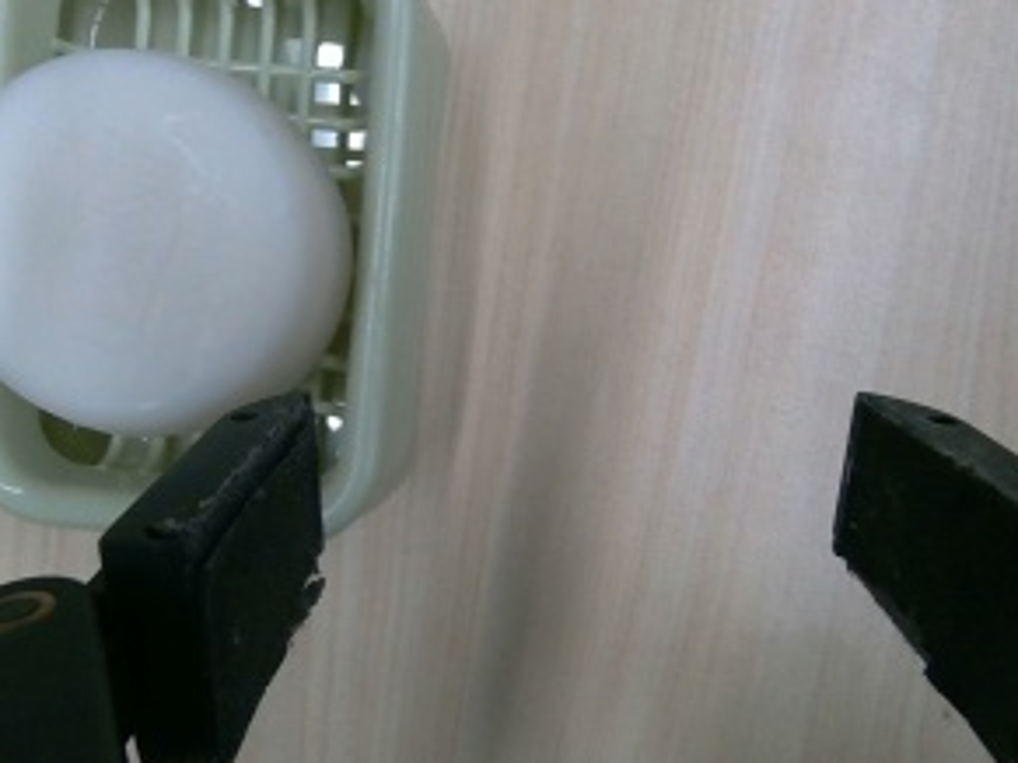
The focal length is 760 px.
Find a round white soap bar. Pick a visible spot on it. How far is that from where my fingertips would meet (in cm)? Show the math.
Where the fingertips would meet: pixel (583, 435), depth ≈ 11.2 cm
Round white soap bar: pixel (145, 225), depth ≈ 12.1 cm
Ahead = object depth - fingertip depth = 12.1 - 11.2 = 0.9 cm
Right of the fingertips ≈ -6.9 cm
Down from the fingertips ≈ -3.3 cm
Distance = sqrt(ahead^2 + right^2 + down^2) = sqrt(0.9^2 + (-6.9)^2 + (-3.3)^2) = 7.7 cm
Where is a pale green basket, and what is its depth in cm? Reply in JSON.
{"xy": [327, 36], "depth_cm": 15.7}
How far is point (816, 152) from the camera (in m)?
0.168
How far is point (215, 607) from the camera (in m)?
0.068
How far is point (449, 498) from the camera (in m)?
0.177
